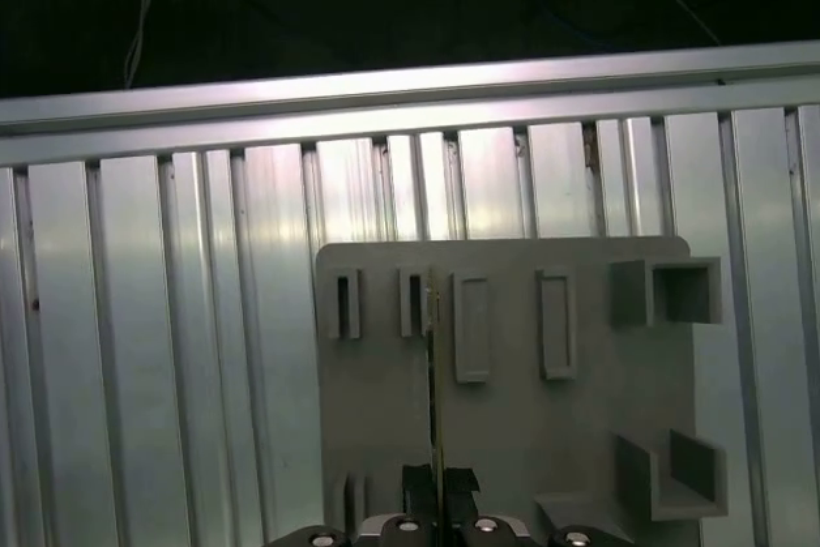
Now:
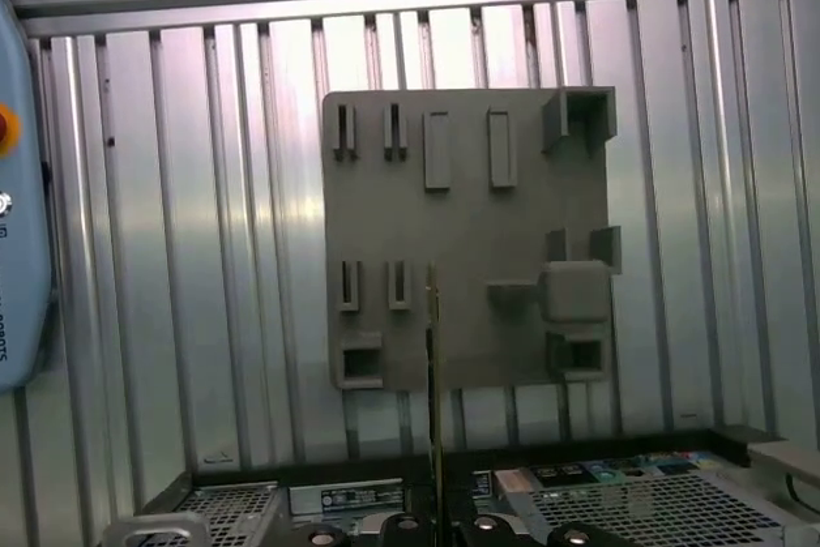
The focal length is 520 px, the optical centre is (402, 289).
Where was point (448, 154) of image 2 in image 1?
[486, 333]
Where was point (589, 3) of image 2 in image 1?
[669, 119]
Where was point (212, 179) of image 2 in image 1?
[170, 358]
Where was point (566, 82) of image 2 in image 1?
[639, 226]
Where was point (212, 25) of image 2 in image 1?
[169, 152]
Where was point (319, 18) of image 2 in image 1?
[311, 142]
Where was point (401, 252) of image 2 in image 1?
[422, 459]
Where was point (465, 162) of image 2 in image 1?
[507, 338]
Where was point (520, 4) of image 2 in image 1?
[578, 121]
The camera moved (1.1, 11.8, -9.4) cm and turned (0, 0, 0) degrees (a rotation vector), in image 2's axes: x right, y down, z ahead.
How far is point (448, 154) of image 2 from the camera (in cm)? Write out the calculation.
Match in image 1: (486, 333)
Lens distortion: small
Without the rotation = (486, 333) rotated by (0, 0, 0) degrees = (486, 333)
Disparity in y = 333 − 154 = 179 px
Pixels from centre = 333 − 289 = 44 px
Depth = (focal length × move down − pixels from centre × move ahead) ÷ disparity = (520 × 11.8 − 44 × (-9.4)) ÷ 179 = (6136 − (-413.6)) ÷ 179 = 6549.6 ÷ 179 = 36.6 cm
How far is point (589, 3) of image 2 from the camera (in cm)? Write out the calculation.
Match in image 1: (669, 119)
Lens distortion: small
Without the rotation = (669, 119) rotated by (0, 0, 0) degrees = (669, 119)
Disparity in y = 119 − 3 = 116 px
Pixels from centre = 119 − 289 = -170 px
Depth = (focal length × move down − pixels from centre × move ahead) ÷ disparity = (520 × 11.8 − (-170) × (-9.4)) ÷ 116 = (6136 − 1598) ÷ 116 = 4538 ÷ 116 = 39.1 cm
